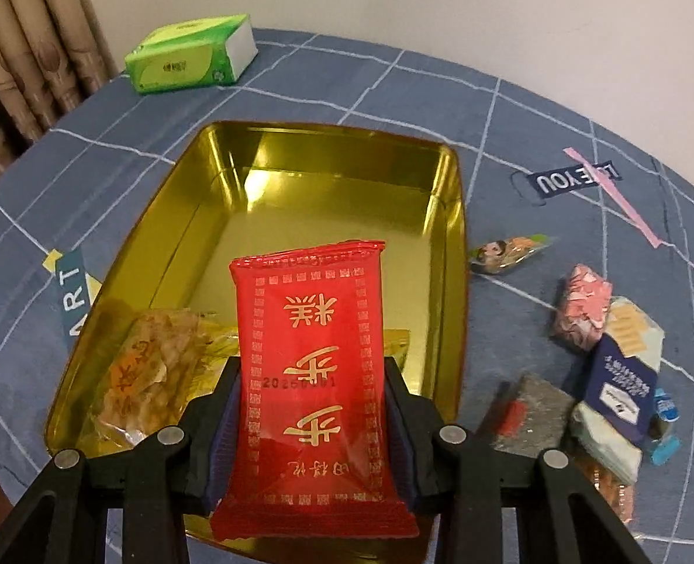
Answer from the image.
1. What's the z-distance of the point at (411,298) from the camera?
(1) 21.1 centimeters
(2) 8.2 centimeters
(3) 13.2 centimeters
1
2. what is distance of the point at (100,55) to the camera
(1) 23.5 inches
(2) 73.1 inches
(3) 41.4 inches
1
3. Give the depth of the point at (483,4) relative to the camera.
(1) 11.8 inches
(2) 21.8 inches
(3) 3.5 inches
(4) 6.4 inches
1
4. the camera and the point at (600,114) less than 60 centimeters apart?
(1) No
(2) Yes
2
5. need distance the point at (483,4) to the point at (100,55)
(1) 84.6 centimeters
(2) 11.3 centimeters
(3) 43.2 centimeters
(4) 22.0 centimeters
1
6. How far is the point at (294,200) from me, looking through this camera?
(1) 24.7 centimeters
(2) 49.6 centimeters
1
